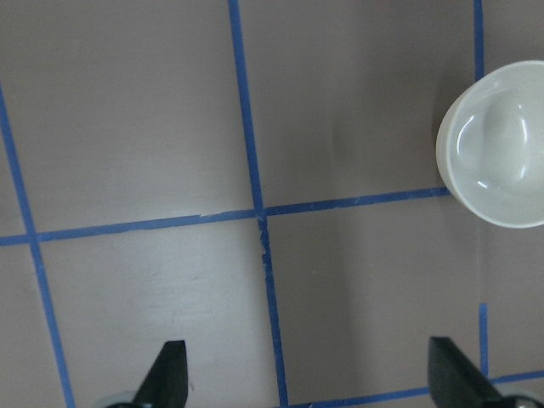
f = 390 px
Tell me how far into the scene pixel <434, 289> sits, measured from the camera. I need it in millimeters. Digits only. 447
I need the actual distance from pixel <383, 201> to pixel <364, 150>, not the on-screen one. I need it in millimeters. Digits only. 60
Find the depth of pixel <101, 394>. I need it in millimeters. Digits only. 447
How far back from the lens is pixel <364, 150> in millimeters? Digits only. 416
